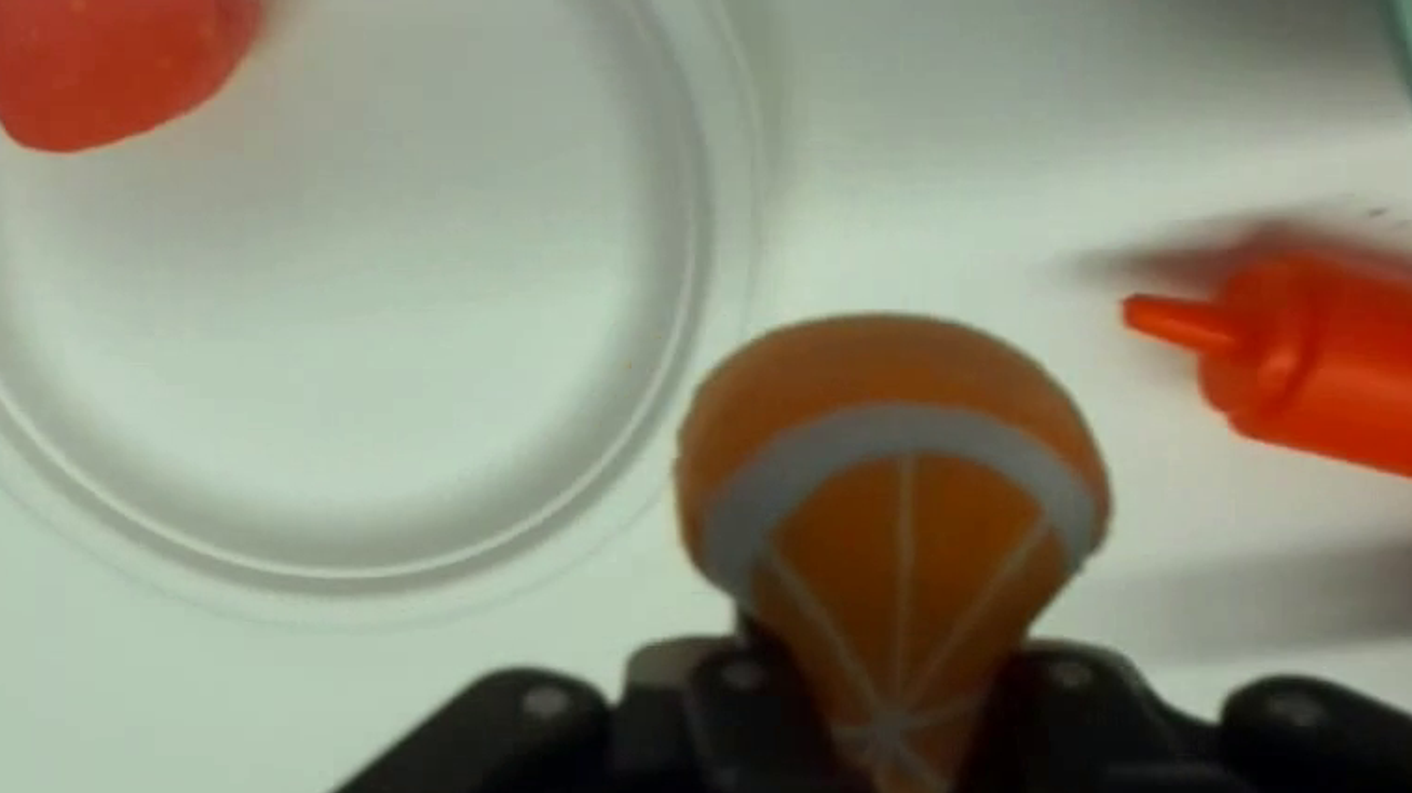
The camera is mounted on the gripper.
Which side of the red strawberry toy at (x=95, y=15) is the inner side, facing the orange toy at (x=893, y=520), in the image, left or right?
Right

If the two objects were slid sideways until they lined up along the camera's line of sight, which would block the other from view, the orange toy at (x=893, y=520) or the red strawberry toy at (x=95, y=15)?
The orange toy

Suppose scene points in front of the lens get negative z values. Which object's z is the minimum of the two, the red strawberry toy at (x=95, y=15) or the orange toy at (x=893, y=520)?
The red strawberry toy

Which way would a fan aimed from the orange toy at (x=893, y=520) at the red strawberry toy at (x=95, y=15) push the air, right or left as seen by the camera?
Left

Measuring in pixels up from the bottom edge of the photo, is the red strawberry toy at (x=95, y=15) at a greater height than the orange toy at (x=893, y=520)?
Yes

